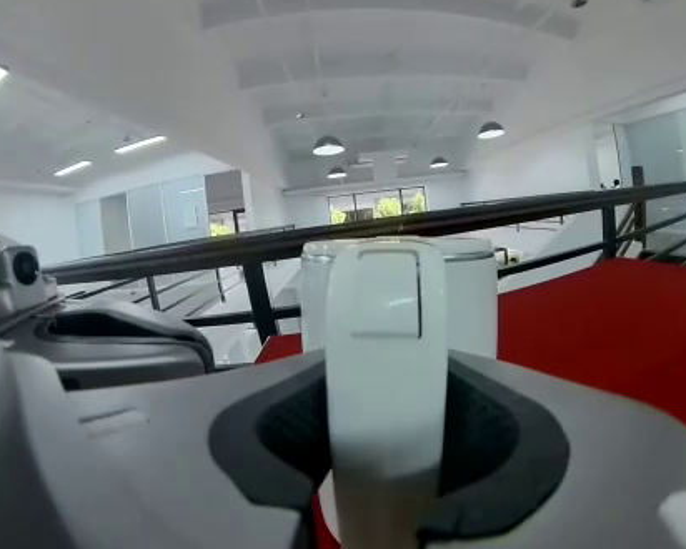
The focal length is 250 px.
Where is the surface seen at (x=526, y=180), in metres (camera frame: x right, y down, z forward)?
(3.991, -1.959, 4.283)

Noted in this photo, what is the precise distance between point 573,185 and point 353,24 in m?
4.596

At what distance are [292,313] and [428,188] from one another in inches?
277.53

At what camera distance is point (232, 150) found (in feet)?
12.504

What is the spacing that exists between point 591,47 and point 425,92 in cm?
324.3

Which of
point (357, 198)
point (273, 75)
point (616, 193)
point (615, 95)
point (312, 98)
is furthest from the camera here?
point (357, 198)

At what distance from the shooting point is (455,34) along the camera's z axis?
236.0 cm

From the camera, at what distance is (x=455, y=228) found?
67.7 cm

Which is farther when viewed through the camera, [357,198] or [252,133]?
[357,198]

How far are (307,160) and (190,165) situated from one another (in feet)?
9.897

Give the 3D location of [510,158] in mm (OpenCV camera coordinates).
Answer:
(3855, -2618, 4582)

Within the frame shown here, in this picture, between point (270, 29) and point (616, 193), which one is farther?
point (270, 29)

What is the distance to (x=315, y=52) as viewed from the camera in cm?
288.6

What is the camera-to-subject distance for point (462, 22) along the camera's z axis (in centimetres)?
210.0

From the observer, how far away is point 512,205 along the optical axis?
26.06 inches

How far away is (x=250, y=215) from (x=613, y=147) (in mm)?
7742

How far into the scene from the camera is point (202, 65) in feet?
7.991

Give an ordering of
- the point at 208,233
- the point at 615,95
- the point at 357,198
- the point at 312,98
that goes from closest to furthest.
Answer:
the point at 615,95
the point at 312,98
the point at 208,233
the point at 357,198

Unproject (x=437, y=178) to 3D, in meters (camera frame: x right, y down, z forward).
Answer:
(2.732, -2.793, 6.652)

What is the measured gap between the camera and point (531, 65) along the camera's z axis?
2.793 metres

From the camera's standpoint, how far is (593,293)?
478mm

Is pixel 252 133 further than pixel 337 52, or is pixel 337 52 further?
pixel 252 133

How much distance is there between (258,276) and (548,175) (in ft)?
18.100
